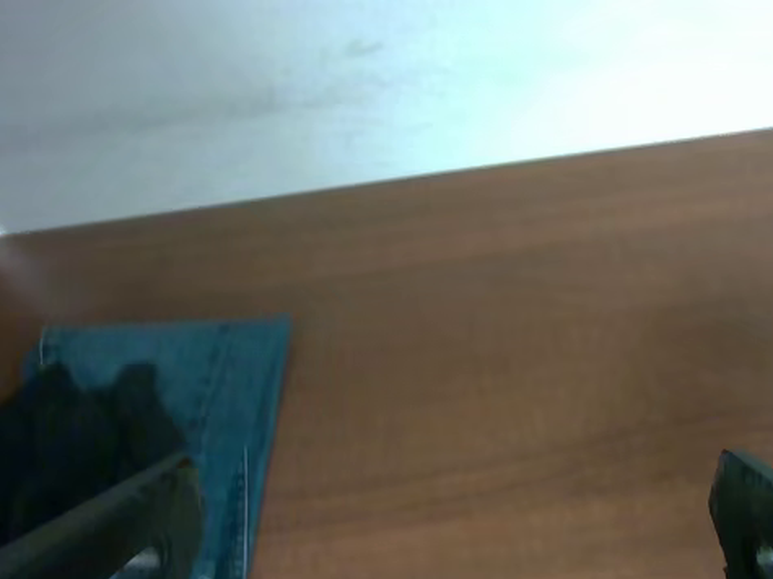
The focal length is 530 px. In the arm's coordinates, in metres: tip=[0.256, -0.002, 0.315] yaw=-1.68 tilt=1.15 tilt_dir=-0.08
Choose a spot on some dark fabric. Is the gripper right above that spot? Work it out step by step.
Dark fabric: pixel (65, 439)
Going straight down, the gripper lands: below the image
Error right in the image ~ -0.315 m
Error up in the image ~ 0.130 m
Image right, in the arm's axes = (cos(yaw), sin(yaw)) = (cos(-1.68), sin(-1.68)) = (-0.109, -0.994)
Image up, in the arm's axes = (-sin(yaw), cos(yaw)) = (0.994, -0.109)
Move = error right * image right + error up * image up = -0.315 * (-0.109, -0.994) + 0.130 * (0.994, -0.109) = (0.164, 0.299) m
New position = tip + move = (0.256, -0.002) + (0.164, 0.299) = (0.420, 0.297) m
Distance to move = sqrt(0.164**2 + 0.299**2) = 0.341 m
Lined up (within 0.02 m)? 0.341 >= 0.02, so no
